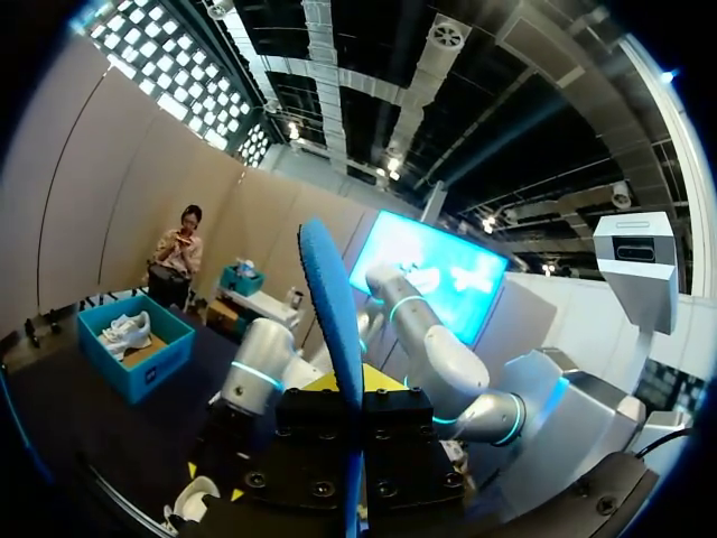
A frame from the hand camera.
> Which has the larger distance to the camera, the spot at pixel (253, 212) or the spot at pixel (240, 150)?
spot at pixel (240, 150)
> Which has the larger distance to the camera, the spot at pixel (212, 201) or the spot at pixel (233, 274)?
spot at pixel (212, 201)
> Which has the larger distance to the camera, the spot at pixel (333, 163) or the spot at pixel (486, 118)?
spot at pixel (333, 163)
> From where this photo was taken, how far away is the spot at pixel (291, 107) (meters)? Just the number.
5.50
